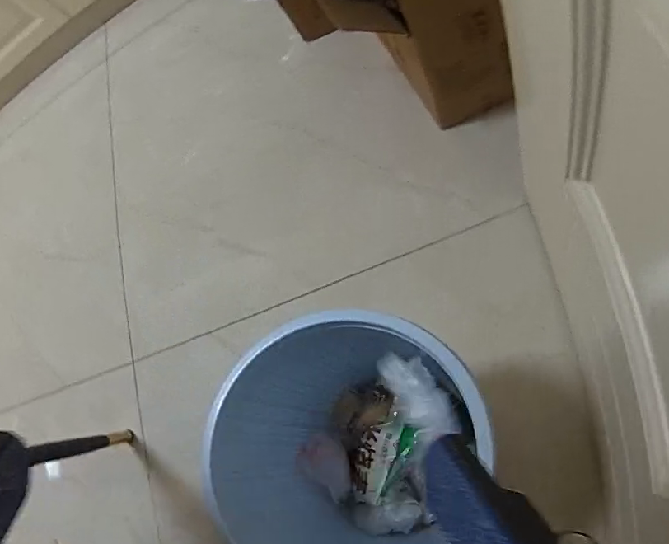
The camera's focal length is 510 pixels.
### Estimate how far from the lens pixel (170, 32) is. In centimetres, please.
105.4 cm

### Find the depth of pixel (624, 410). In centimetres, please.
38.8 cm

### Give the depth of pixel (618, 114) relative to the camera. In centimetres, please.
25.6 cm

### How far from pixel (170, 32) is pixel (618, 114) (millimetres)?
1068 mm

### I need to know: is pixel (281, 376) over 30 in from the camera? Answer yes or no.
no

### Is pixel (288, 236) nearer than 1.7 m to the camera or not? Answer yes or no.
yes

